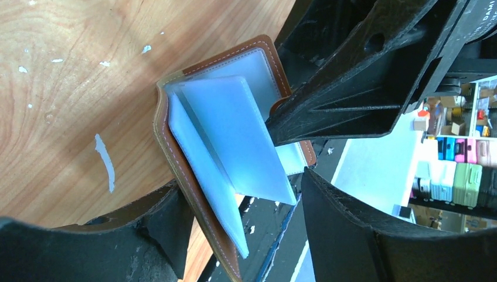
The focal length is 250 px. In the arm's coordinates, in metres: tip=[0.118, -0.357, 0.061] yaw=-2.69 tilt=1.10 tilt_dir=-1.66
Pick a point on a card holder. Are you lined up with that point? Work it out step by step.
Card holder: pixel (249, 61)
Going straight down, the gripper lands at: (199, 165)
Error right in the picture: about -0.010 m (measured in the arm's xy plane; from this camera angle, the point appears right of the landing spot)
Error up in the picture: about 0.062 m
Picture right, in the arm's axes = (cos(yaw), sin(yaw)) = (cos(-2.69), sin(-2.69)) = (-0.900, -0.436)
Picture up, in the arm's axes = (-sin(yaw), cos(yaw)) = (0.436, -0.900)
Move = error right * picture right + error up * picture up = -0.010 * (-0.900, -0.436) + 0.062 * (0.436, -0.900) = (0.036, -0.051) m
Goal = tip + move = (0.118, -0.357) + (0.036, -0.051) = (0.154, -0.408) m
Length of the move = sqrt(0.036^2 + (-0.051)^2) = 0.062 m
Lined up (within 0.02 m)? 0.062 >= 0.02, so no
